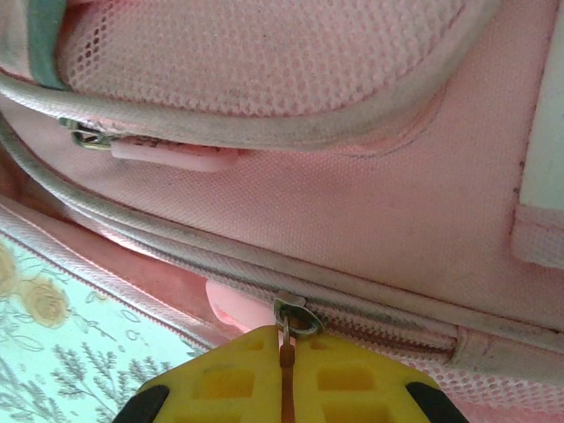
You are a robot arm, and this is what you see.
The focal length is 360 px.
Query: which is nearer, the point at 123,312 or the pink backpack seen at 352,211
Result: The pink backpack seen at 352,211
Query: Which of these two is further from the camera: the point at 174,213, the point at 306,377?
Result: The point at 174,213
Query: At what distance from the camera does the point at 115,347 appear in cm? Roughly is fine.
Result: Around 20 cm
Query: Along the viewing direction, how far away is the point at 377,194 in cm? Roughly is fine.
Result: Around 8 cm
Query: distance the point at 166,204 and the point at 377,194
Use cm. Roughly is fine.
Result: Around 5 cm
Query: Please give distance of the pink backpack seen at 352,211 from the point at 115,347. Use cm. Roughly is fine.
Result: Around 18 cm
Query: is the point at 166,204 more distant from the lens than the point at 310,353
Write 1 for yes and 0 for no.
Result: 1
